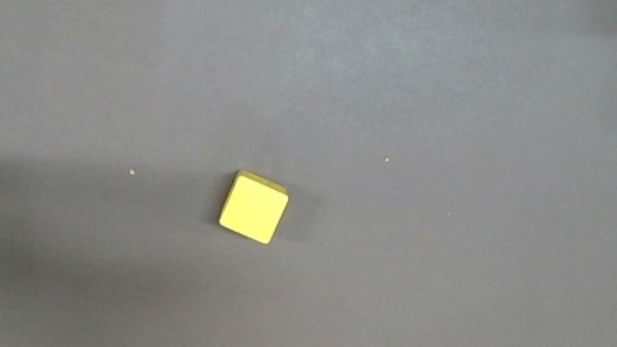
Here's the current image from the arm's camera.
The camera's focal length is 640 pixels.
What's the distance to the block located at (255, 208) from the camera position?
A. 290 mm
B. 569 mm
Answer: B
Looking at the picture, what's the actual width of the block located at (255, 208)?
A. 54 mm
B. 105 mm
Answer: A
